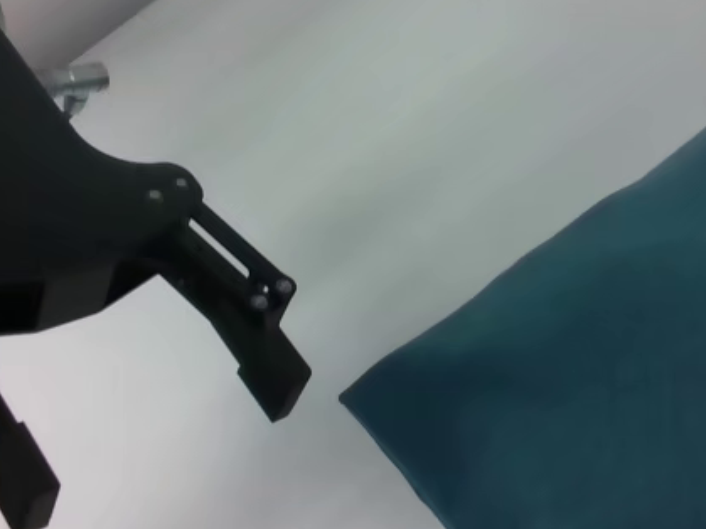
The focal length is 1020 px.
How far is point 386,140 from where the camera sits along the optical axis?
47.3 cm

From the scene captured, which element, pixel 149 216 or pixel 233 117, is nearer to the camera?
pixel 149 216

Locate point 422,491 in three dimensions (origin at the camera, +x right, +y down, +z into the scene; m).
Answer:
(0.022, 0.073, 0.330)

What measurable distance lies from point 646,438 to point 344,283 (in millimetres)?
152

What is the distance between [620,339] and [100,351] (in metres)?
0.250

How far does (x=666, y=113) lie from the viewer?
392 mm

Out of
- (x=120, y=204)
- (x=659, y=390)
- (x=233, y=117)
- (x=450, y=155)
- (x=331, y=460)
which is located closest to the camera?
(x=120, y=204)

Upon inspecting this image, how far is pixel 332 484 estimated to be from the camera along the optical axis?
355mm

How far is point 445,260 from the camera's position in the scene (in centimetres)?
39.8

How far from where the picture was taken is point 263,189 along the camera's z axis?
1.630 ft

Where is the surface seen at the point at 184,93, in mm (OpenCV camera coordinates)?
(-102, -103, 615)

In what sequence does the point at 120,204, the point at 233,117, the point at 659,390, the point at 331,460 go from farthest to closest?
the point at 233,117, the point at 331,460, the point at 659,390, the point at 120,204

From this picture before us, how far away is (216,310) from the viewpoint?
11.10 inches

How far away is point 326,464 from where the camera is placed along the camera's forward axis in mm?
362

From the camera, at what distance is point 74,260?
0.254 m

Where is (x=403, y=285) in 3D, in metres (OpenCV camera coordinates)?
(0.020, 0.008, 0.400)

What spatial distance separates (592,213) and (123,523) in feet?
0.692

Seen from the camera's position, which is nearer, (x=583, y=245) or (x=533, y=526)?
(x=533, y=526)

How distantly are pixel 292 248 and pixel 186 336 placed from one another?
0.060 m

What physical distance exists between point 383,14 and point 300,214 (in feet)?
0.506

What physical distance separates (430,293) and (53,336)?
8.27 inches

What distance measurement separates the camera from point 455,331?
36.7 cm

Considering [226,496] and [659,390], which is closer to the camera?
[659,390]
